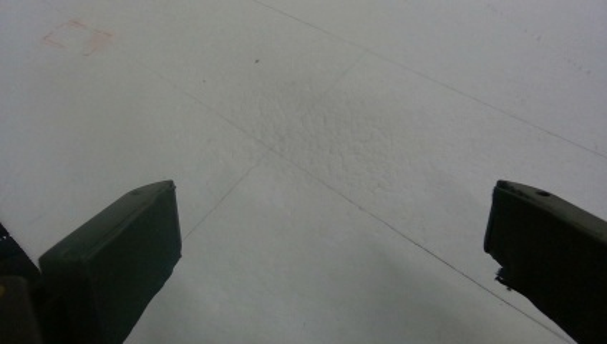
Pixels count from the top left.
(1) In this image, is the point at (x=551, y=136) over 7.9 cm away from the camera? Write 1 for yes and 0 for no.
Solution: 1
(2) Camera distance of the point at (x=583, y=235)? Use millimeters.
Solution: approx. 63 mm
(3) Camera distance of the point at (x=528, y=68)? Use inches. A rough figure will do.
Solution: approx. 7 in
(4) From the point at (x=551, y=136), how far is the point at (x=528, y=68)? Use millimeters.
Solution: approx. 51 mm
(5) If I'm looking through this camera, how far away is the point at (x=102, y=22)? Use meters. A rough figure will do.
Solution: approx. 0.22 m
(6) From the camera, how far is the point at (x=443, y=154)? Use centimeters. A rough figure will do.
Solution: approx. 16 cm
